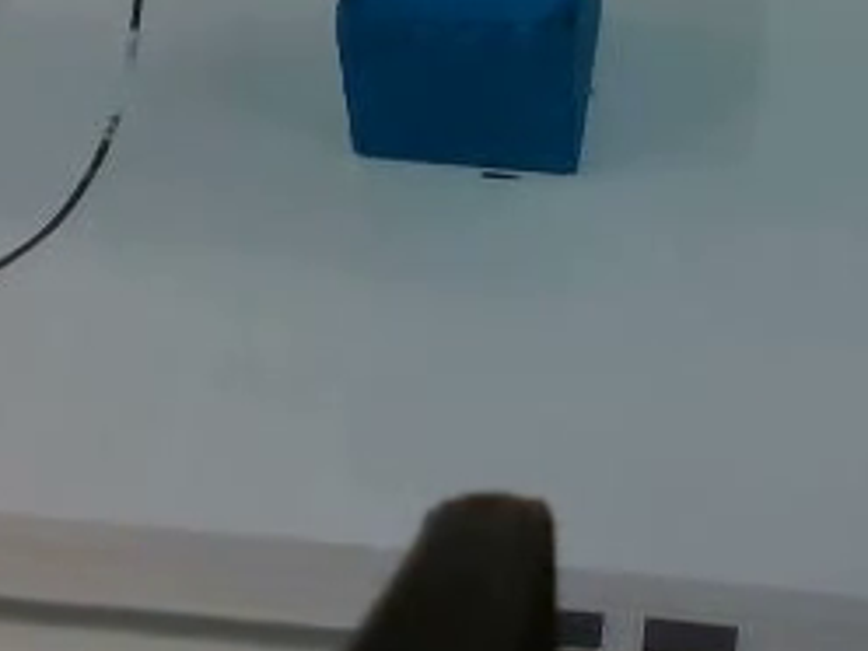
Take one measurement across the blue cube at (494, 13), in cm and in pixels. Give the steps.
Physical size ≈ 5.2 cm
Endpoints: (341, 3), (596, 21)
Apparent size = √((596 − 341)² + (21 − 3)²) = 256 px
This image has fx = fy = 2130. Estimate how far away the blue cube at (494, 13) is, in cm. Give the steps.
Distance = focal length × physical size ÷ apparent size = 2130 × 5.2 ÷ 256 = 43.3 cm
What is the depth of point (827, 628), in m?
0.40
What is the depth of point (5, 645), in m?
0.40
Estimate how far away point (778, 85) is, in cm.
48.2
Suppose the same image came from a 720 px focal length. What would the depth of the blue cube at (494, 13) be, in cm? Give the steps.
Distance = focal length × physical size ÷ apparent size = 720 × 5.2 ÷ 256 = 14.6 cm
